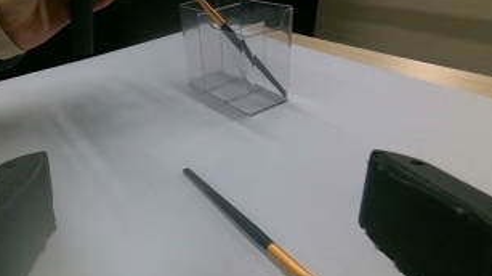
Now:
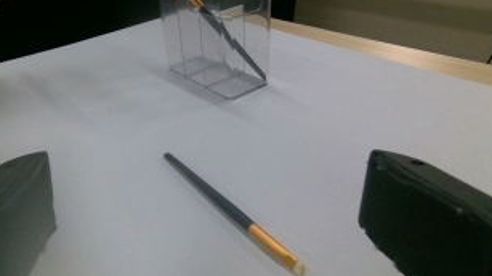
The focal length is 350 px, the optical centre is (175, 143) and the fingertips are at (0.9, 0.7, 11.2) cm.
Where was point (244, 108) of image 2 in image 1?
[263, 124]
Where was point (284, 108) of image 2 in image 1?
[303, 124]
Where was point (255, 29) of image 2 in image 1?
[276, 46]
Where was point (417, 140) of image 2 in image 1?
[429, 153]
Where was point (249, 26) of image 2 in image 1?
[270, 43]
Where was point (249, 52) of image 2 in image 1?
[269, 68]
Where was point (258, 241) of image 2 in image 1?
[277, 261]
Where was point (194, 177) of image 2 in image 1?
[213, 193]
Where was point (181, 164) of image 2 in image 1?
[201, 180]
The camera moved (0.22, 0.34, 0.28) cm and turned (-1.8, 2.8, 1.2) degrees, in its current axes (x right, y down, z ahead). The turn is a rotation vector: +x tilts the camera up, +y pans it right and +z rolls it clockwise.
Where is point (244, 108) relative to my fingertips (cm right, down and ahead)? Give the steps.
In image 1: (263, 124)
Lens distortion: small
Without the rotation = (263, 124) rotated by (1.8, -2.8, -1.2) degrees = (245, 112)
Parallax in y = 112 - 108 = 4 px, too small to triangulate
Depth ~ 35.1 cm
Right of the camera = (x - centre x) * depth / focal length = (244 - 175) * 35.1 / 350 = 6.9 cm
Down from the camera = (y - centre y) * depth / focal length = (108 - 143) * 35.1 / 350 = -3.5 cm
From the fingertips = (right, down, depth) - fingertips = (6.9, -3.5, 35.1) - (0.9, 0.7, 11.2) = (6.0, -4.2, 23.9) cm
Between the fingers? no
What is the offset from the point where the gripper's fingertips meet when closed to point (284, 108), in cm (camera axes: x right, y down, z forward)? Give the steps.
In image 1: (303, 124)
Lens distortion: small
Without the rotation = (303, 124) rotated by (1.8, -2.8, -1.2) degrees = (284, 111)
Parallax in y = 111 - 108 = 3 px, too small to triangulate
Depth ~ 34.2 cm
Right of the camera = (x - centre x) * depth / focal length = (284 - 175) * 34.2 / 350 = 10.7 cm
Down from the camera = (y - centre y) * depth / focal length = (108 - 143) * 34.2 / 350 = -3.4 cm
From the fingertips = (right, down, depth) - fingertips = (10.7, -3.4, 34.2) - (0.9, 0.7, 11.2) = (9.8, -4.1, 23.0) cm
Between the fingers? no
